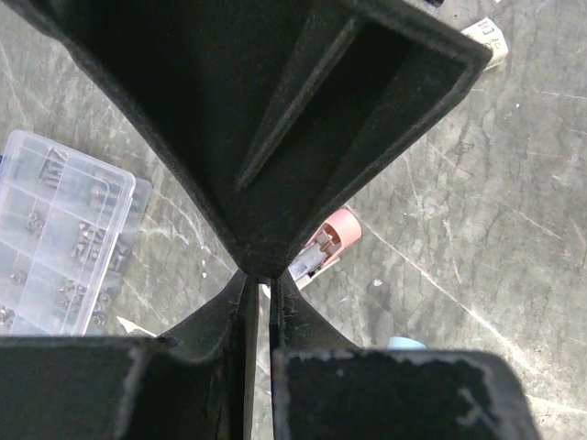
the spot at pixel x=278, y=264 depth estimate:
0.108 m.
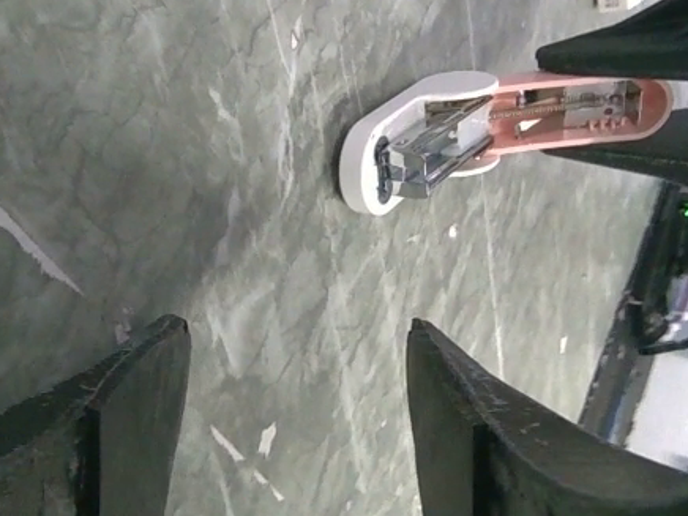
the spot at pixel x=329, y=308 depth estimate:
0.201 m.
